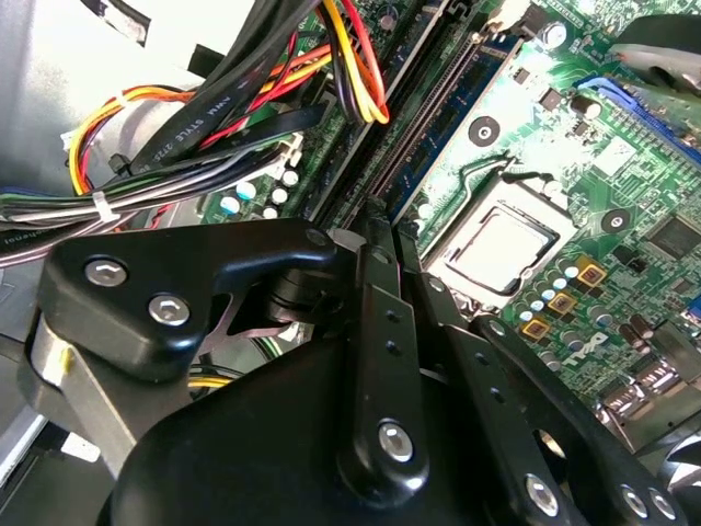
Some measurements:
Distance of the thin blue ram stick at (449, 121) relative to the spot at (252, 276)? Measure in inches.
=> 3.9 inches
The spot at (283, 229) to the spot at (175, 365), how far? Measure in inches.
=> 2.0 inches
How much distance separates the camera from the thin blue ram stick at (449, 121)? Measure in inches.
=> 6.1 inches
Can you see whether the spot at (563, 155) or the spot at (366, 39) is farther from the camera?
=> The spot at (563, 155)
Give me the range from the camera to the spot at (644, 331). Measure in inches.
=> 8.2 inches
